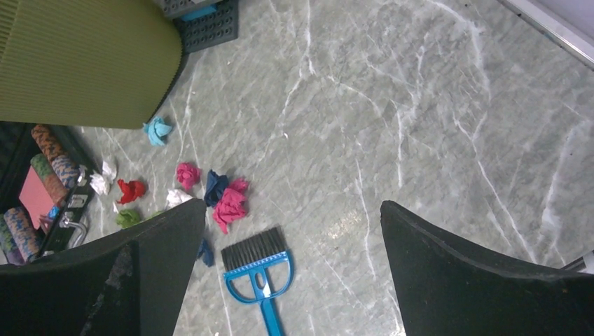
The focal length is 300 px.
How much distance separates the camera from the blue hand brush at (258,252)?
Answer:
about 392 mm
what sideways move puts the gripper in line with the blue hand brush at (258,252)?
Answer:
51 mm to the left
